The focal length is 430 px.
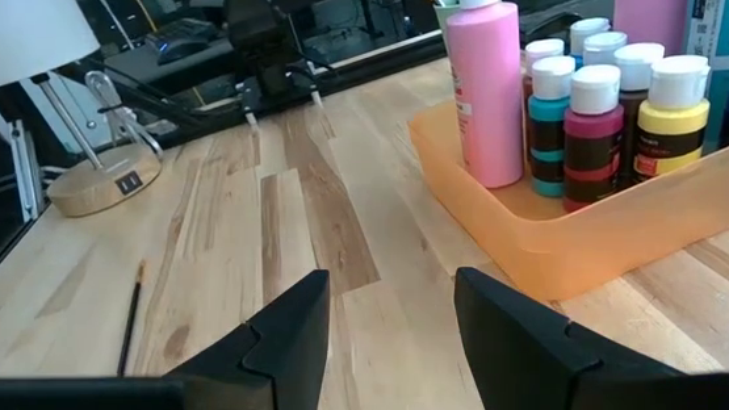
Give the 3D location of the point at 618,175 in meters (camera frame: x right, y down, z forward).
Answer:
(0.170, -0.020, 0.286)

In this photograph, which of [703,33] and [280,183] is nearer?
[703,33]

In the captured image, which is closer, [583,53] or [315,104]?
[583,53]

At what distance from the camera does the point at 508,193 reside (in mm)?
349

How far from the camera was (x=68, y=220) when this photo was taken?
53.5 centimetres

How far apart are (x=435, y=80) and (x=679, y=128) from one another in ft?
1.331

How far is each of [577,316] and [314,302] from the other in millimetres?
207

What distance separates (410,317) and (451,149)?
0.166m

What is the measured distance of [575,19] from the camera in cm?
57.9

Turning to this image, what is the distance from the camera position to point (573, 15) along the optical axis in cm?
58.0

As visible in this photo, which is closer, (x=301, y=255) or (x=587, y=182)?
(x=587, y=182)

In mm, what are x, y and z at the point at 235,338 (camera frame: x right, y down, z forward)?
(-21, 21, 68)

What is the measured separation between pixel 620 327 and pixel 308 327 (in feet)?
0.701

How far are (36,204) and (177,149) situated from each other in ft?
0.666

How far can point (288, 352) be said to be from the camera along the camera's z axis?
65 millimetres

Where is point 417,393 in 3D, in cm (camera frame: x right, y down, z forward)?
(2.8, 10.0, 22.4)

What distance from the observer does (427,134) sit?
1.194 feet

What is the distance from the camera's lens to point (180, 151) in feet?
2.122

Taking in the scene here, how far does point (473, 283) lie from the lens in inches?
3.70

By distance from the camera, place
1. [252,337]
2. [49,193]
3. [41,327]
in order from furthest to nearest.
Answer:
[49,193] → [41,327] → [252,337]

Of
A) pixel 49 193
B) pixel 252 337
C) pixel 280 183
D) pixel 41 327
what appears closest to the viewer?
pixel 252 337

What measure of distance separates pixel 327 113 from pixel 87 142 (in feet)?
1.089

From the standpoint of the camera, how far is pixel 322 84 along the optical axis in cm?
68.7
